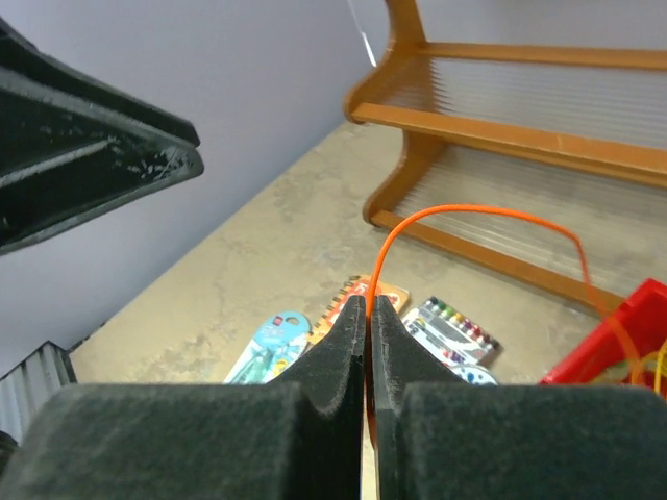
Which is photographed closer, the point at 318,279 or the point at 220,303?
the point at 318,279

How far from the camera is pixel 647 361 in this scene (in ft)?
1.102

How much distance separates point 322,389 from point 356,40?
86.3cm

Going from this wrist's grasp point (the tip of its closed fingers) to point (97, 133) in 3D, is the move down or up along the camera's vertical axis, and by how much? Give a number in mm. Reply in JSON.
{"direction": "up", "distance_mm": 61}

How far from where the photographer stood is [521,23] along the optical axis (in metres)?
0.488

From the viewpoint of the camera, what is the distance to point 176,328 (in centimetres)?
64.7

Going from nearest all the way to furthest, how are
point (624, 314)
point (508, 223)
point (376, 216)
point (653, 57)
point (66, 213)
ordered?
point (66, 213), point (624, 314), point (653, 57), point (508, 223), point (376, 216)

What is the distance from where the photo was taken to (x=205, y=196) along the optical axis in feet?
2.587

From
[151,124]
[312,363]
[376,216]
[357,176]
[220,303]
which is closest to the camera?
[312,363]

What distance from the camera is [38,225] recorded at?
7.03 inches

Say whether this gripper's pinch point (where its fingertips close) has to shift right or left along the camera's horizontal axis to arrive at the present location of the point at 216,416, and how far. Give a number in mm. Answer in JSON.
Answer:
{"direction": "left", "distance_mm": 20}

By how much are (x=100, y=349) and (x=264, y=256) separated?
27.6 cm

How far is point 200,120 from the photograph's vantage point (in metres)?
0.734

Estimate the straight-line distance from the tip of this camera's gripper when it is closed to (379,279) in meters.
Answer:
0.403

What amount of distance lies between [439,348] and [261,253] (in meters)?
0.329

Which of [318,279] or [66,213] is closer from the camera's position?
[66,213]

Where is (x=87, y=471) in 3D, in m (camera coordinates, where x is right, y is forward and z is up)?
(-0.017, 0.032, -0.015)

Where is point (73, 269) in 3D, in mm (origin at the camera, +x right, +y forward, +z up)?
(-391, 715, -30)

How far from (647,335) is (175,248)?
69.4cm

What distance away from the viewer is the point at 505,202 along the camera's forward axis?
21.23 inches

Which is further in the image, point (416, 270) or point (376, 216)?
point (376, 216)

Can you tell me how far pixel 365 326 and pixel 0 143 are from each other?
5.74 inches

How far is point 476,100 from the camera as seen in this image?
0.448 metres

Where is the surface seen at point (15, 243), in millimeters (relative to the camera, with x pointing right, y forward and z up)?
(-114, 172, 2)

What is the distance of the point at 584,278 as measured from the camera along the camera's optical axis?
43.2 centimetres

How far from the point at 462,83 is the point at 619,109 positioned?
16.4 centimetres

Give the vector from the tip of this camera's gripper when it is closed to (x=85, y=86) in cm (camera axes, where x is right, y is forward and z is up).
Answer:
(-12.8, 7.6, 9.5)
